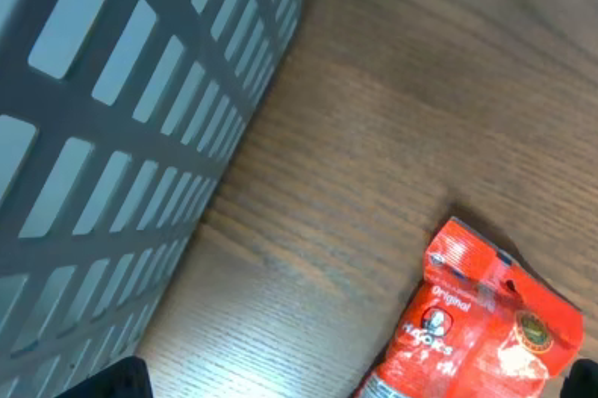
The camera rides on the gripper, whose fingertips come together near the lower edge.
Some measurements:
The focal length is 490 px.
[request] how far left-right is the red snack packet relative to the hand
(in metres) A rough figure will do. Digits only. Use signs: + is right.
[reply] 0.08
